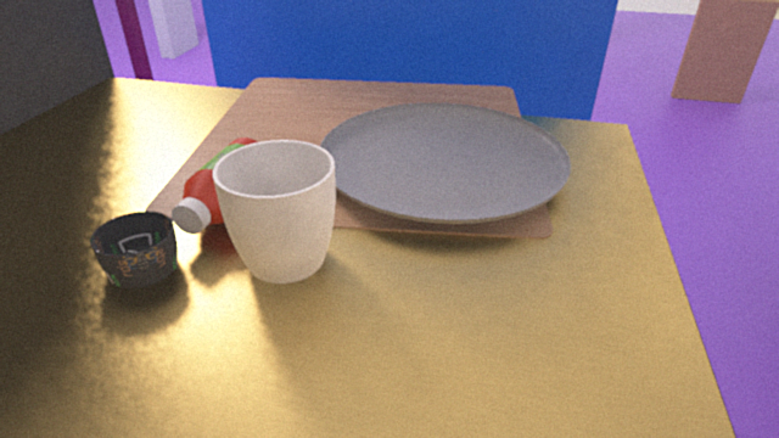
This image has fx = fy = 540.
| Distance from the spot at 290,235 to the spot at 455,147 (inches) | 11.6 inches |
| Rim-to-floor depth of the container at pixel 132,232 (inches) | 1.3 inches |
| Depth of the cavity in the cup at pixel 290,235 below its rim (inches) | 3.5 inches |
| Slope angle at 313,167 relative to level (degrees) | 88 degrees |
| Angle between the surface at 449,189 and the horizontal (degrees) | 0 degrees |
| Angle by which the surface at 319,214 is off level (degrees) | 86 degrees |
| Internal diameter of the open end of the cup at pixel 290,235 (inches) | 3.4 inches |
